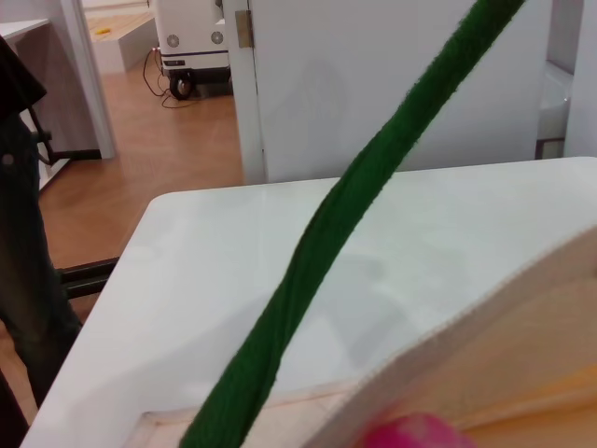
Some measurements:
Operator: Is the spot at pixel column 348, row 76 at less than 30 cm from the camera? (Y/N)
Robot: N
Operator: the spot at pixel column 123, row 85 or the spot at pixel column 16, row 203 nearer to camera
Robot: spot at pixel column 16, row 203
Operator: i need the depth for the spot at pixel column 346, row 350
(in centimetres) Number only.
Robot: 42.0
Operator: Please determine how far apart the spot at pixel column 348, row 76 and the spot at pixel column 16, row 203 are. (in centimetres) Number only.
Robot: 58.0
